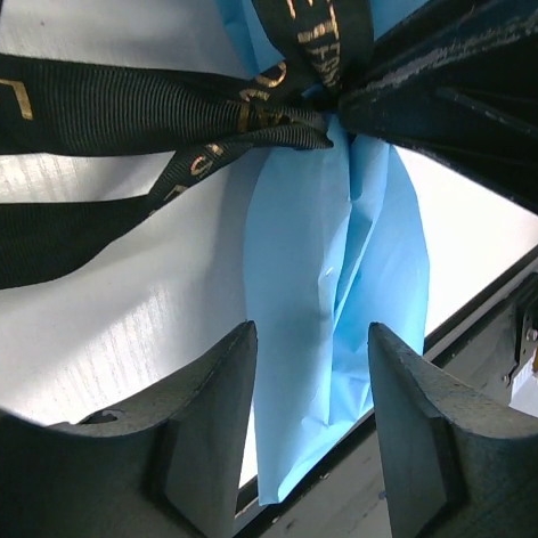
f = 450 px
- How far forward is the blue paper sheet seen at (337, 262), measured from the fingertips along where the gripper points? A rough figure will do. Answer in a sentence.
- Depth-wise, along the approach, the blue paper sheet seen at (337, 262) lies in front of the fingers by 0.02 meters.
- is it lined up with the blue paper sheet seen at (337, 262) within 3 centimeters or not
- Yes
